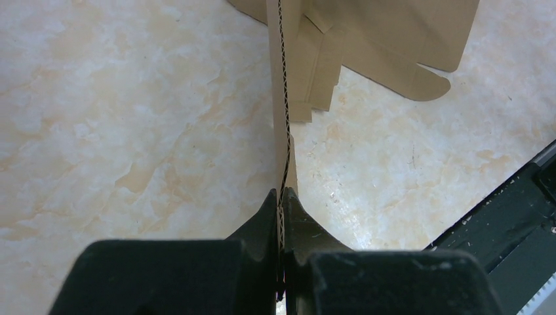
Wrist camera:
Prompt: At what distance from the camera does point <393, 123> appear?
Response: Roughly 37.0 centimeters.

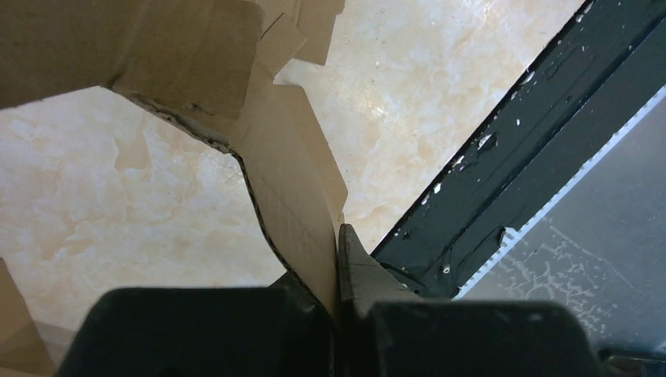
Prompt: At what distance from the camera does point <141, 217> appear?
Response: Roughly 31.1 centimeters.

